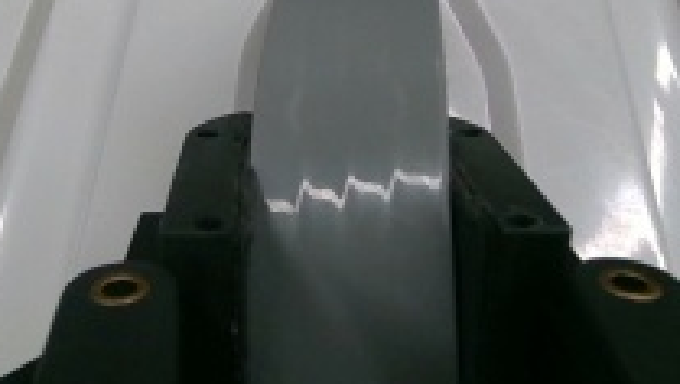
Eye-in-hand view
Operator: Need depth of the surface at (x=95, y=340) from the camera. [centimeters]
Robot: 6.1 centimeters
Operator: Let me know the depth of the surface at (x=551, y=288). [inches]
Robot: 3.0 inches
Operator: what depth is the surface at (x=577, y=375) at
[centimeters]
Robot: 7.0 centimeters
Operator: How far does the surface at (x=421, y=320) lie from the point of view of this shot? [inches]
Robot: 3.2 inches
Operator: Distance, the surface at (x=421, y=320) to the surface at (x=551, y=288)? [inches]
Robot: 0.6 inches
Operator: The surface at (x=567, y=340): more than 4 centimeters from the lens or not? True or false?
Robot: true
